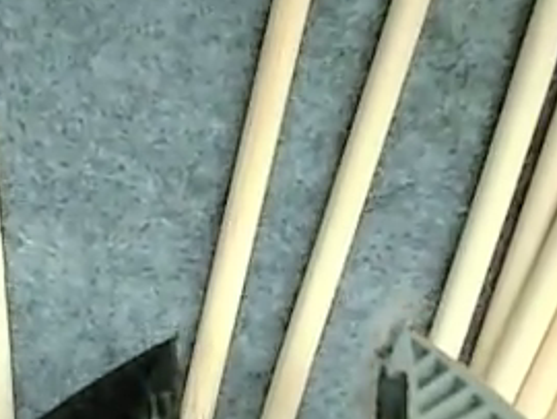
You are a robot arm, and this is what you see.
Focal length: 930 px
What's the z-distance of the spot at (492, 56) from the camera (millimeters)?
147 millimeters
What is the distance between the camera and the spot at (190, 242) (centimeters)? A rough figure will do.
15 centimeters
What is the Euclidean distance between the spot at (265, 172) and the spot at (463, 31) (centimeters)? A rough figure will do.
4 centimeters
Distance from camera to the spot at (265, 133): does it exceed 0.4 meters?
no
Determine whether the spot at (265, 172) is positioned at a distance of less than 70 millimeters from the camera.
no
